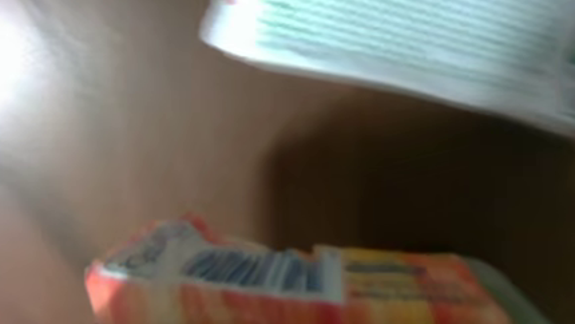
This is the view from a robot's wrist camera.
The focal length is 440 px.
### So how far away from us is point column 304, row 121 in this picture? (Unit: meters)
approx. 0.135 meters

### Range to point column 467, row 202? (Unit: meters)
approx. 0.148 meters

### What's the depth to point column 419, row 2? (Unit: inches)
approx. 4.2 inches

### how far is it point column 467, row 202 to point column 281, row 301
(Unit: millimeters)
approx. 105 millimeters

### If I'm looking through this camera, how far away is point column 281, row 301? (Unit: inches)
approx. 2.5 inches

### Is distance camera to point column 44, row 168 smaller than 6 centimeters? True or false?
false

